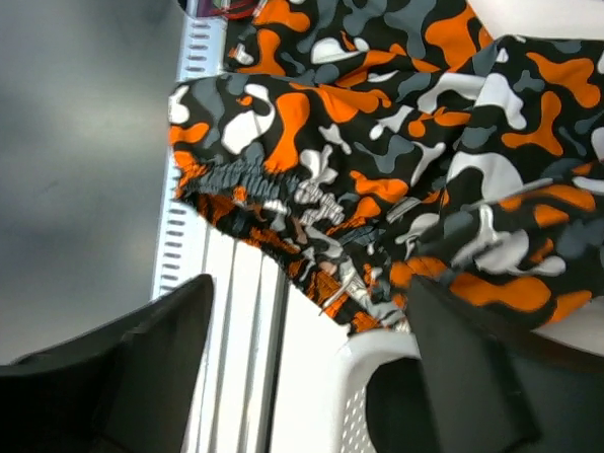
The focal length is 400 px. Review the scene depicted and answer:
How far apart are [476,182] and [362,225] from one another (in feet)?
0.31

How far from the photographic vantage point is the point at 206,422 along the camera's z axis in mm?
383

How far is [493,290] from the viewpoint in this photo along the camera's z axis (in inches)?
9.02

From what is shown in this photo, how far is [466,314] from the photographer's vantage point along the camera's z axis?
9.9 cm

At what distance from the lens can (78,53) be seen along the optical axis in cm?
43.6

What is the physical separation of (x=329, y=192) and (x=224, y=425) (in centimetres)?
25.3

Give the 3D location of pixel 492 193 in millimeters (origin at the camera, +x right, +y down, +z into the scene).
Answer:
(125, -22, 255)

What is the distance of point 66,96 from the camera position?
0.44 m

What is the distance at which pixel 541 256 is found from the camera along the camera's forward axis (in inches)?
7.77

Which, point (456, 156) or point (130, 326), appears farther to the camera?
point (456, 156)

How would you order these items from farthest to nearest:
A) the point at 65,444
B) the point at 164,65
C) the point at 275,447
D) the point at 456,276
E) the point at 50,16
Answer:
1. the point at 50,16
2. the point at 164,65
3. the point at 275,447
4. the point at 456,276
5. the point at 65,444

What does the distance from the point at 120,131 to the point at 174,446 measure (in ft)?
1.25

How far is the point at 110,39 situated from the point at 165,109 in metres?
0.11

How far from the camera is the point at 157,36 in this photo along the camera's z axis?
0.41 meters

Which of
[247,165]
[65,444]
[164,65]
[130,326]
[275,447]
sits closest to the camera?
[65,444]

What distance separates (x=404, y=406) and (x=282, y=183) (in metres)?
0.17

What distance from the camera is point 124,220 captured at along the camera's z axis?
1.360 ft

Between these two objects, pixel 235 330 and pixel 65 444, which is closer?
pixel 65 444

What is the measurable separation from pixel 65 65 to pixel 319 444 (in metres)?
0.46

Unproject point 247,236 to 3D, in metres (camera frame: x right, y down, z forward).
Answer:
(-0.041, 0.008, 0.305)

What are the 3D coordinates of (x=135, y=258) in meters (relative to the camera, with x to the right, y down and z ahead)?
(-0.170, 0.033, 0.409)

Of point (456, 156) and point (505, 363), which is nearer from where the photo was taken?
point (505, 363)

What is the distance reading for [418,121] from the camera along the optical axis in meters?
0.28
